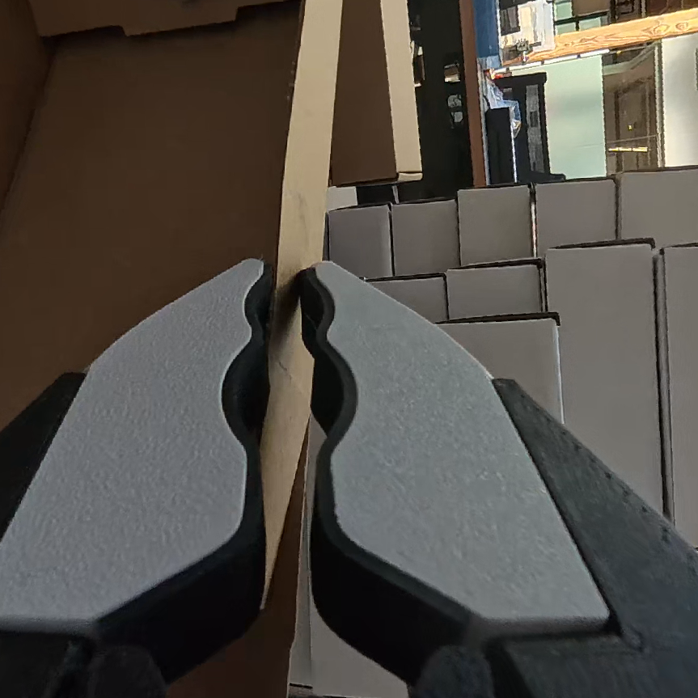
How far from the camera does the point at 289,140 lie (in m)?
0.14

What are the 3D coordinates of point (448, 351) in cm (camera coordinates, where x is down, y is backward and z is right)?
(0.0, -10.3, 1.5)

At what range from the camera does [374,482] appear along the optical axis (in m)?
0.08

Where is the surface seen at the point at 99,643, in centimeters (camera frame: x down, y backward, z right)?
(2.8, -6.2, -2.4)

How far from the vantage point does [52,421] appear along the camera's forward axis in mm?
84

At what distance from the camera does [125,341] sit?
0.326 feet

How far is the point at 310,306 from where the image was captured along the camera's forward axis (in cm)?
11.7

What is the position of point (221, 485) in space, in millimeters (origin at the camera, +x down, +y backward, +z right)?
(16, -78, -16)

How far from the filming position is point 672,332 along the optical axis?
35.0cm

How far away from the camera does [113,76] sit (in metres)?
0.19

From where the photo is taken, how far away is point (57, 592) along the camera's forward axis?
65 millimetres

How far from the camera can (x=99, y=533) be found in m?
0.07
